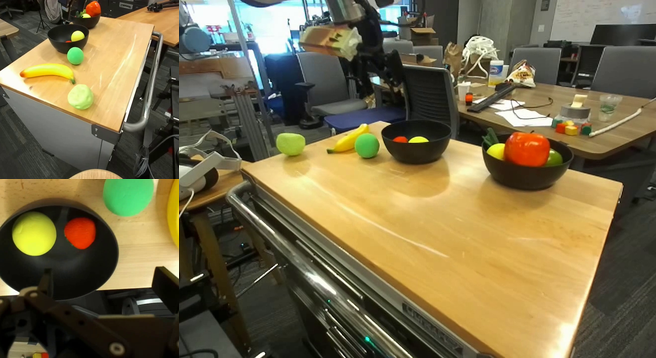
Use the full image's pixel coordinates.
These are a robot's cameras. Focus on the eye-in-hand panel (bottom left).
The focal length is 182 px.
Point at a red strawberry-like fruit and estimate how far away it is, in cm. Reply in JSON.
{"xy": [79, 232], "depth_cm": 25.2}
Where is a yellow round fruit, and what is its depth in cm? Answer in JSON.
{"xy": [34, 233], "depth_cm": 22.9}
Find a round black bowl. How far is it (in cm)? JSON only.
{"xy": [78, 274], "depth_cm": 31.8}
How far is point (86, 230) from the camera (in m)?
0.251
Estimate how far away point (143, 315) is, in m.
0.097
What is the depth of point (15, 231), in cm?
23.5
